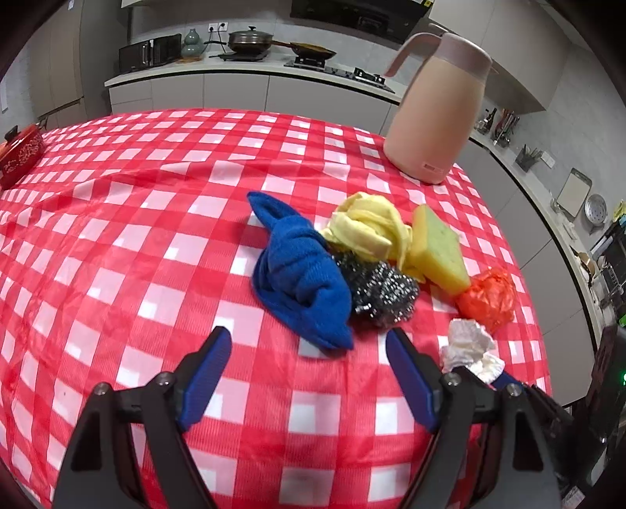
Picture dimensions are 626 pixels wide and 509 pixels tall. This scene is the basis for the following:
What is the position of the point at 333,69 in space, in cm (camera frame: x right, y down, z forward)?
(18.6, -131.1, 117.8)

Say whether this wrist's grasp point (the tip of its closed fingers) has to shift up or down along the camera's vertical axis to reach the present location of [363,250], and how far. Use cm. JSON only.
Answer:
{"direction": "up", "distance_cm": 4.5}

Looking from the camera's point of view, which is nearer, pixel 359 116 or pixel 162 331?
pixel 162 331

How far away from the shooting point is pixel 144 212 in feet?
0.671

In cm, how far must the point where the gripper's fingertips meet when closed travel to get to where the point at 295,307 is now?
3.7

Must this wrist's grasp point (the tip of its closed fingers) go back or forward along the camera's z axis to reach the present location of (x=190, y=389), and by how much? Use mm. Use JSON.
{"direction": "back", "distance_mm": 61}

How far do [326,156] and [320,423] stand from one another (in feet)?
1.075

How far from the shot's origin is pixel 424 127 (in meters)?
0.278

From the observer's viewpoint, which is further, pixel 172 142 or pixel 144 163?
pixel 172 142

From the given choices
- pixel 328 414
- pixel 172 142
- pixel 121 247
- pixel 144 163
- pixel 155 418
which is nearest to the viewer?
pixel 155 418

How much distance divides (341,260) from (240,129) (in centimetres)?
30.4

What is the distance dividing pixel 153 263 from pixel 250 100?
1.503 m

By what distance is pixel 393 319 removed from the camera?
6.36 inches

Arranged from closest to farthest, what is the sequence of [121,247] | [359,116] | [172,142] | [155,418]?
[155,418] < [121,247] < [172,142] < [359,116]

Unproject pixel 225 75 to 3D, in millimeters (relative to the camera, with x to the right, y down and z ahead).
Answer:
(-493, -1183, 1069)

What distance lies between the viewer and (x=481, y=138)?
1.301 metres

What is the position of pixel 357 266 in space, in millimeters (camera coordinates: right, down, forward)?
(37, 0, 169)

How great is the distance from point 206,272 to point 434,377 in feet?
0.566

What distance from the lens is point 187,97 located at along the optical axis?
116.3 cm

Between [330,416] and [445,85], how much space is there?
402 millimetres

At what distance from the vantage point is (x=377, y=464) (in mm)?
119

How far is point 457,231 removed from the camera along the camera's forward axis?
28.9cm

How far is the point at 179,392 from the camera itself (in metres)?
0.067

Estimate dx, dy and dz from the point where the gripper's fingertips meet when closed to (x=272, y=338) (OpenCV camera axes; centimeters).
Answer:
(-2.3, 1.6, 3.3)

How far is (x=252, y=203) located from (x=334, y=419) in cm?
17.3

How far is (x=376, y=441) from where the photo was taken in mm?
130

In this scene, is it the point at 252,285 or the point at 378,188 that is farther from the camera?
the point at 378,188
